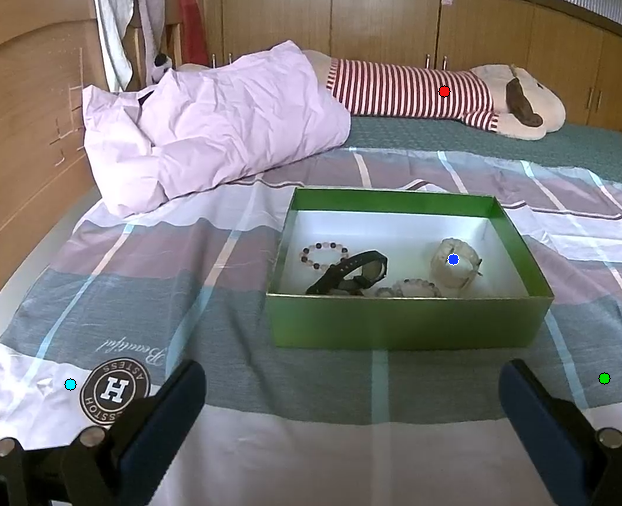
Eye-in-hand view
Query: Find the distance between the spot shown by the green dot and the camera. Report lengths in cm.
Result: around 27 centimeters
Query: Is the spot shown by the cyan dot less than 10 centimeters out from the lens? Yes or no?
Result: no
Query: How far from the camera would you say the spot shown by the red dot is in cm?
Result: around 96 centimeters
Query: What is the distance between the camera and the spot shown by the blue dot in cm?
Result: around 42 centimeters
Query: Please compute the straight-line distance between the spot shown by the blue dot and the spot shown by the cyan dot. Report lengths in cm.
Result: around 47 centimeters
